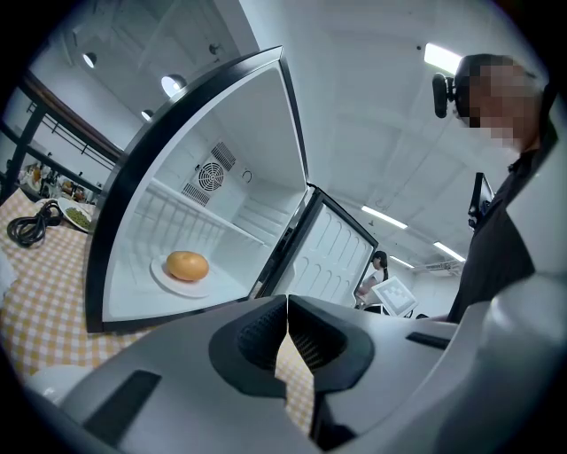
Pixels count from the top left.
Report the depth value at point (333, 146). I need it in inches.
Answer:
114.5 in, roughly.
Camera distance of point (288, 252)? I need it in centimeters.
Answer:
It's 42.3 cm away.
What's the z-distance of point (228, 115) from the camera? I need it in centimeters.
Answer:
Estimated at 25.3 cm.
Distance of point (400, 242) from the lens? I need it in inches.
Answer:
The depth is 181.5 in.
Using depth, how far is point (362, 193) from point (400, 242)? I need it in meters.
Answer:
They're about 3.044 m apart.
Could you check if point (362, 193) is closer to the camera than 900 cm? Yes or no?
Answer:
Yes.
